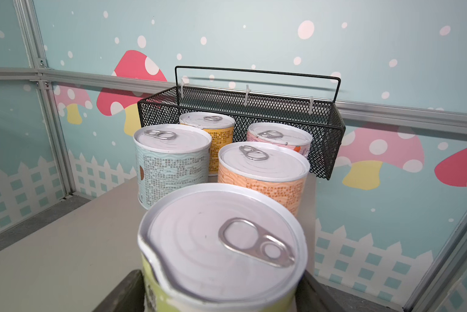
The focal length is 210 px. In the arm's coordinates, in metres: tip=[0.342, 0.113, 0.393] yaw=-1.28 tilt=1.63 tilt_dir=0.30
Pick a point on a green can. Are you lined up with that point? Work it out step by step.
Green can: at (216, 239)
Spot straight below the gripper: (217, 284)
Error right in the image ~ -0.002 m
Error up in the image ~ 0.005 m
Image right, in the arm's axes = (cos(yaw), sin(yaw)) = (cos(-1.28), sin(-1.28)) = (0.287, -0.958)
Image up, in the arm's axes = (-sin(yaw), cos(yaw)) = (0.958, 0.287)
Move = error right * image right + error up * image up = -0.002 * (0.287, -0.958) + 0.005 * (0.958, 0.287) = (0.004, 0.003) m
Goal = tip + move = (0.342, 0.113) + (0.004, 0.003) = (0.346, 0.116) m
Length of the move = sqrt(0.004**2 + 0.003**2) = 0.005 m
Lined up (within 0.02 m)? 0.005 < 0.02, so yes
